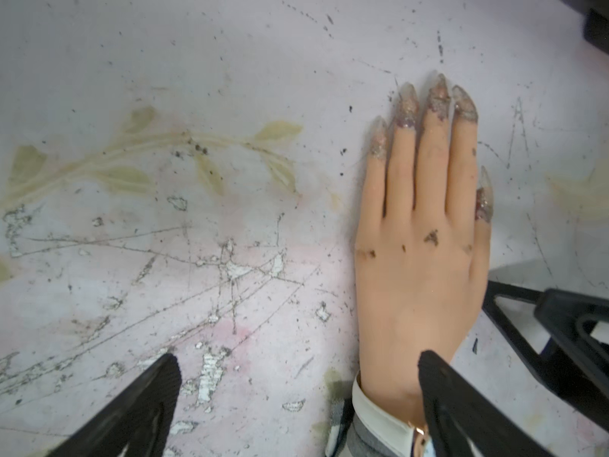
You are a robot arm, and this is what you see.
**Question:** Tell me if the surface at x=439, y=368 is nearer to the camera than 4 cm.
**Answer:** No.

**Question:** What's the 3D distance the surface at x=532, y=259 to the surface at x=146, y=415?
**Answer:** About 28.2 cm.

**Question:** How much distance separates the camera from the surface at x=205, y=277?
**Answer:** About 15.2 cm.

**Question:** the depth at the surface at x=532, y=259?
**Answer:** About 22.2 cm.

